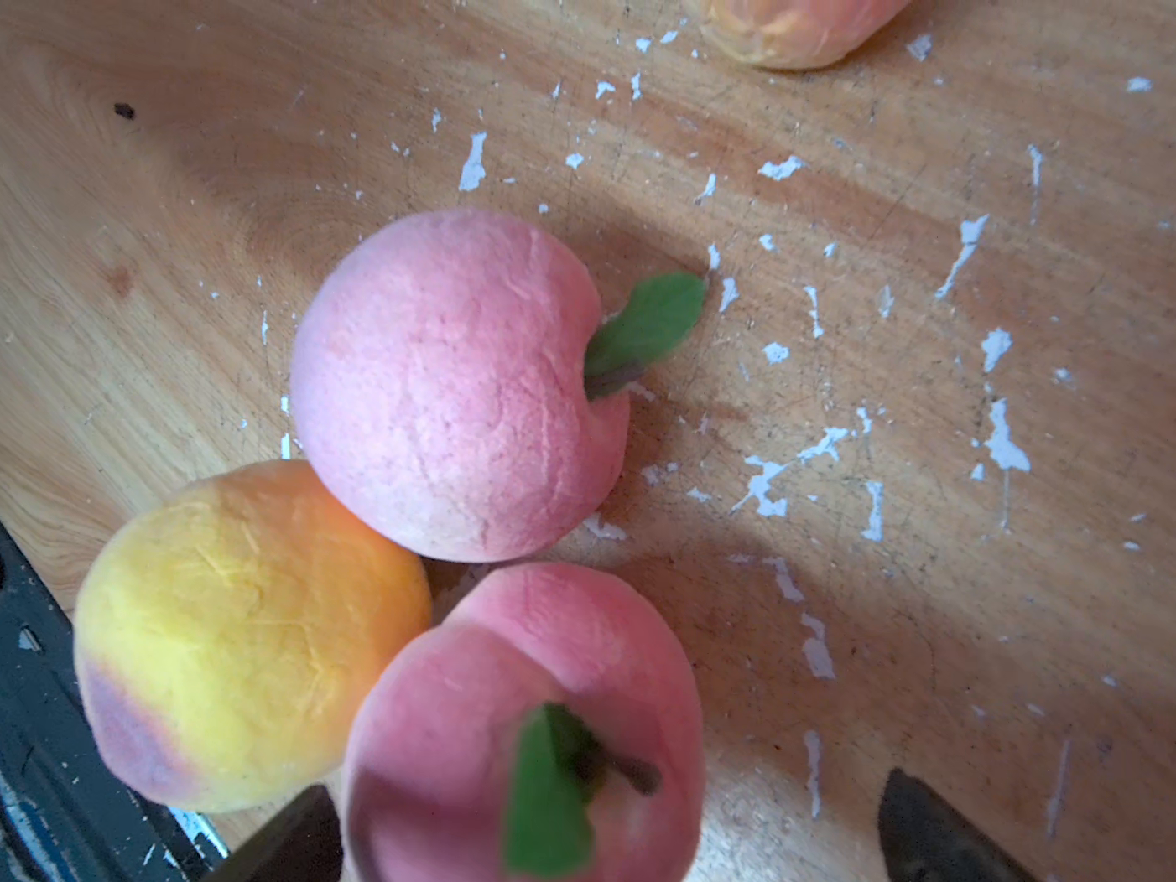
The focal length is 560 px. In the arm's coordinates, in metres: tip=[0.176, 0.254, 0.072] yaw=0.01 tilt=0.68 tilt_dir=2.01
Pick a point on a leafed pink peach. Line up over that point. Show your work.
Leafed pink peach: at (522, 783)
Going straight down, the gripper lands at: (615, 812)
Offset right in the image: about -0.010 m
Offset up in the image: about 0.007 m
Image right, in the arm's axes = (cos(yaw), sin(yaw)) = (cos(0.01), sin(0.01)) = (1.000, 0.010)
Image up, in the arm's axes = (-sin(yaw), cos(yaw)) = (-0.010, 1.000)
Move = offset right * image right + offset up * image up = -0.010 * (1.000, 0.010) + 0.007 * (-0.010, 1.000) = (-0.010, 0.007) m
New position = tip + move = (0.176, 0.254) + (-0.010, 0.007) = (0.166, 0.261) m
Length of the move = sqrt((-0.010)^2 + 0.007^2) = 0.012 m
Already lined up (within 0.02 m)? 0.012 < 0.02, so yes
